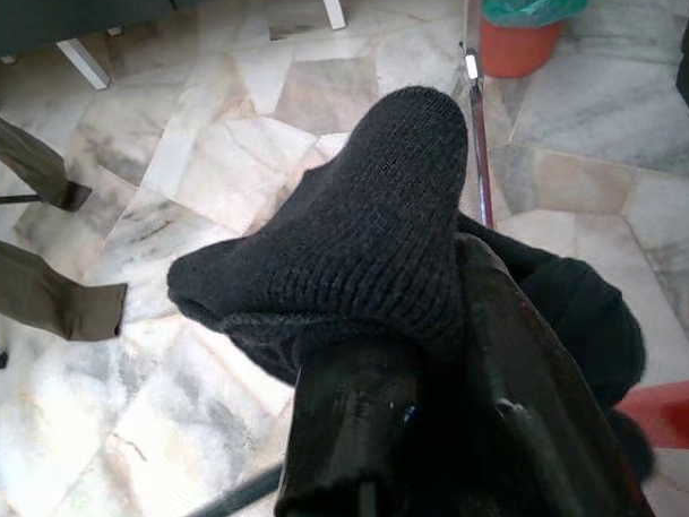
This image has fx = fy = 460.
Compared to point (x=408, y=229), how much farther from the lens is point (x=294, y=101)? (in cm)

Something like 113 cm.

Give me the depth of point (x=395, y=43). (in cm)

About 120 cm from the camera.

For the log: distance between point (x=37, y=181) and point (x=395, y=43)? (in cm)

It comes to 94 cm.

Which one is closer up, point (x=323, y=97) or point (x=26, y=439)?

Should be point (x=26, y=439).

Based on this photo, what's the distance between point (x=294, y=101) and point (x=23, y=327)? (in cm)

It comes to 85 cm.

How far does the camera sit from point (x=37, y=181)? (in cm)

107 cm.

